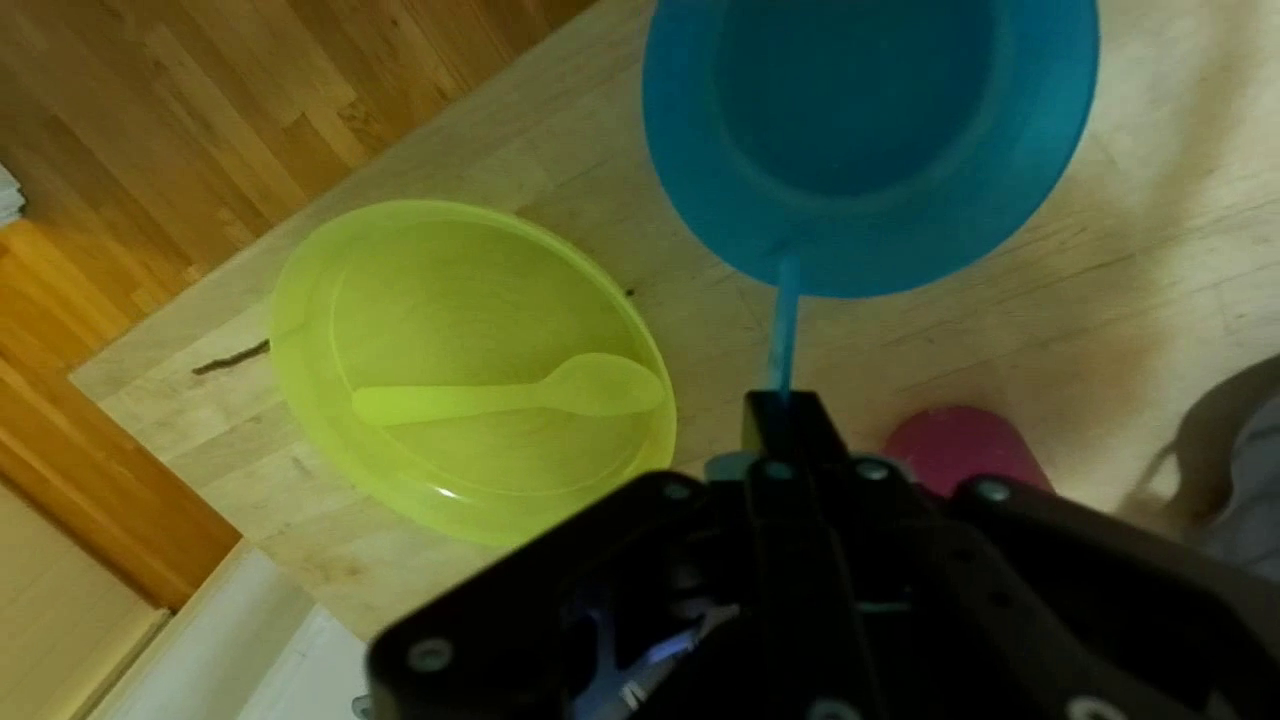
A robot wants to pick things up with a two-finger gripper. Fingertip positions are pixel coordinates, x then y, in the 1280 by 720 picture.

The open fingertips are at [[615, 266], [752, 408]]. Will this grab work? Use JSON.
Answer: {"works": false, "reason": "finger_hits_object"}

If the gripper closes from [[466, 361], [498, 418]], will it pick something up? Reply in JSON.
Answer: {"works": true}

